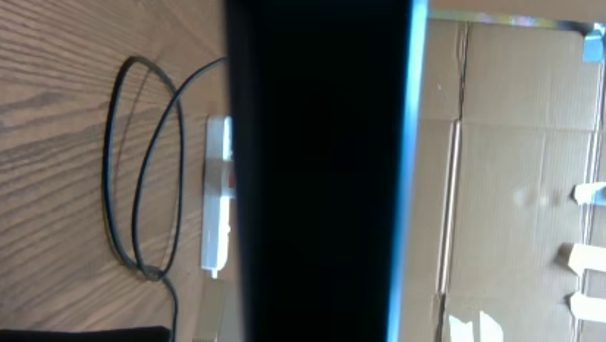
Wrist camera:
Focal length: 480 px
Between the spot at (190, 160) and the spot at (470, 225), the lens is nearest to the spot at (190, 160).
The camera sees the spot at (21, 122) at a depth of 9.6 in.
The spot at (543, 96) lies at roughly 38.9 in from the camera.
The z-distance from the camera to the spot at (38, 82) is 10.1 in.
Measured from the camera, the spot at (580, 216) is 39.7 in away.
A string stretched from the spot at (21, 122) to the spot at (38, 82) would measure 1.0 in.
From where the picture was taken, the spot at (521, 314) is about 40.8 in away.
